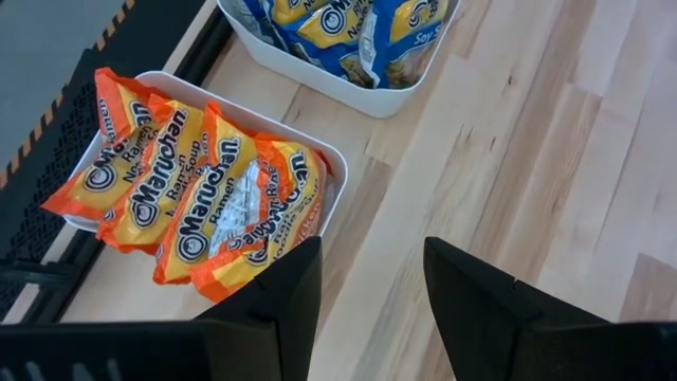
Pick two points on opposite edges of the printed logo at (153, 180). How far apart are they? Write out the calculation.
Actual size ≈ 8.9 cm
Edge pixels: (137, 224), (179, 110)
Size in the image = sqrt((179 - 137)^2 + (224 - 110)^2) = 121 px
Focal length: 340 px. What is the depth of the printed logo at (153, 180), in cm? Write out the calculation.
Distance from the camera = focal length * actual size / size in the image = 340 * 8.9 / 121 = 25.0 cm
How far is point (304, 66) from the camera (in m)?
0.319
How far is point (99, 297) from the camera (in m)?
0.325
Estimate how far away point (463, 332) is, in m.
0.079
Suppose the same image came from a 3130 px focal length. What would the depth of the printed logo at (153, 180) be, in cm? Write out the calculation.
Distance from the camera = focal length * actual size / size in the image = 3130 * 8.9 / 121 = 230.2 cm
